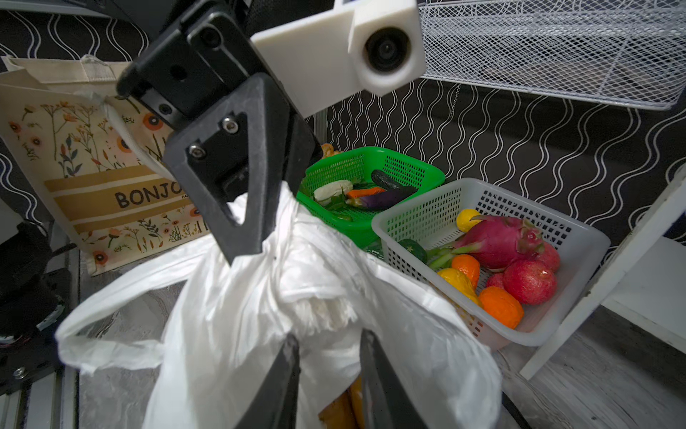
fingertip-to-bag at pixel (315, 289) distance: 26 millimetres
